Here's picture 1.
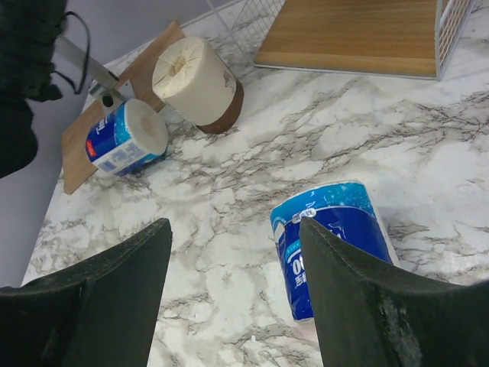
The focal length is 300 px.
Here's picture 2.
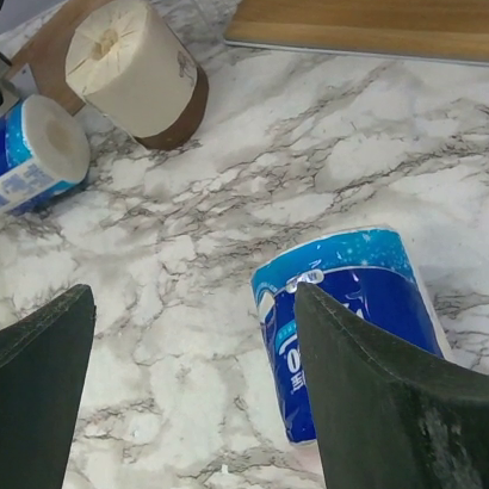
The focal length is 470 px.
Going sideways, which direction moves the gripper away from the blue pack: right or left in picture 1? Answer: left
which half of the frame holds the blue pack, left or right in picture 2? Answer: right
